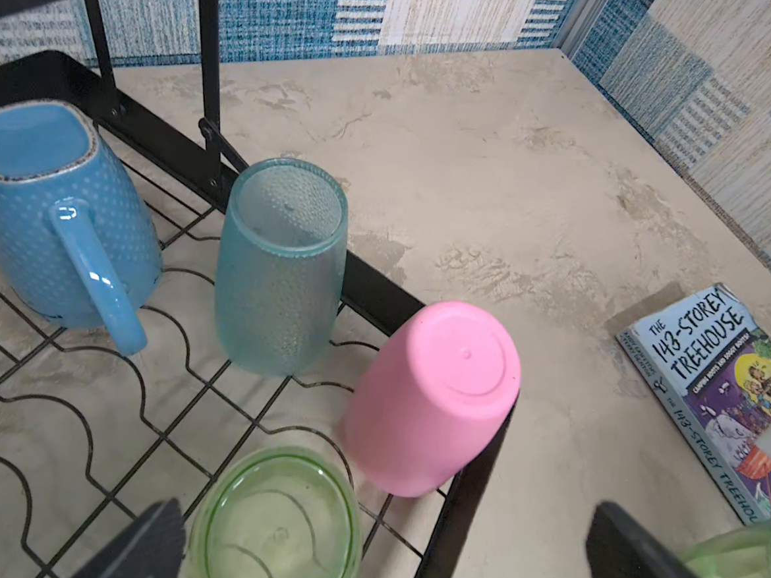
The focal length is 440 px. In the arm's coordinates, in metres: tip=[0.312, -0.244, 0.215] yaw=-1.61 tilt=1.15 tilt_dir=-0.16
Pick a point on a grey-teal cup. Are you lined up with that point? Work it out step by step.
Grey-teal cup: at (279, 269)
Spot straight below the gripper: (326, 574)
Gap right in the picture ≈ -0.033 m
Gap up in the picture ≈ 0.112 m
Picture right, in the arm's axes = (cos(yaw), sin(yaw)) = (cos(-1.61), sin(-1.61)) = (-0.039, -0.999)
Picture up, in the arm's axes = (-sin(yaw), cos(yaw)) = (0.999, -0.039)
Move = gap right * picture right + gap up * picture up = -0.033 * (-0.039, -0.999) + 0.112 * (0.999, -0.039) = (0.113, 0.029) m
Goal = tip + move = (0.312, -0.244) + (0.113, 0.029) = (0.425, -0.215) m
Distance to move = sqrt(0.113^2 + 0.029^2) = 0.117 m
Lined up (within 0.02 m)? 0.117 >= 0.02, so no
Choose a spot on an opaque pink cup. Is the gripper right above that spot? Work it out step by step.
Opaque pink cup: at (433, 399)
Spot straight below the gripper: (326, 574)
Gap right in the picture ≈ 0.042 m
Gap up in the picture ≈ 0.062 m
Picture right, in the arm's axes = (cos(yaw), sin(yaw)) = (cos(-1.61), sin(-1.61)) = (-0.039, -0.999)
Picture up, in the arm's axes = (-sin(yaw), cos(yaw)) = (0.999, -0.039)
Move = gap right * picture right + gap up * picture up = 0.042 * (-0.039, -0.999) + 0.062 * (0.999, -0.039) = (0.060, -0.044) m
Goal = tip + move = (0.312, -0.244) + (0.060, -0.044) = (0.372, -0.288) m
Distance to move = sqrt(0.060^2 + (-0.044)^2) = 0.074 m
Lined up (within 0.02 m)? 0.074 >= 0.02, so no
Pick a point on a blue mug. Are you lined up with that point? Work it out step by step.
Blue mug: at (58, 213)
Spot straight below the gripper: (326, 574)
Gap right in the picture ≈ -0.136 m
Gap up in the picture ≈ 0.129 m
Picture right, in the arm's axes = (cos(yaw), sin(yaw)) = (cos(-1.61), sin(-1.61)) = (-0.039, -0.999)
Picture up, in the arm's axes = (-sin(yaw), cos(yaw)) = (0.999, -0.039)
Move = gap right * picture right + gap up * picture up = -0.136 * (-0.039, -0.999) + 0.129 * (0.999, -0.039) = (0.134, 0.131) m
Goal = tip + move = (0.312, -0.244) + (0.134, 0.131) = (0.446, -0.113) m
Distance to move = sqrt(0.134^2 + 0.131^2) = 0.187 m
Lined up (within 0.02 m)? 0.187 >= 0.02, so no
